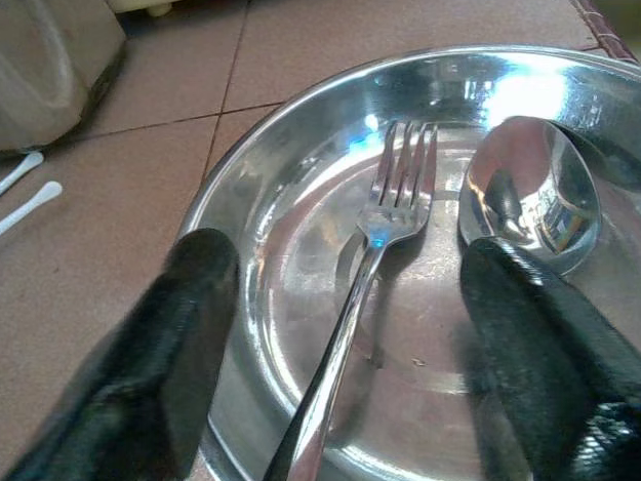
Tell me the distance from the viewpoint to the spoon located at (526, 193). Round it. -> 13 centimetres
Tell me the distance from the viewpoint to the plate located at (302, 177). Round it. -> 17 centimetres
Tell me the distance from the viewpoint to the point at (465, 241). Round it. -> 14 centimetres
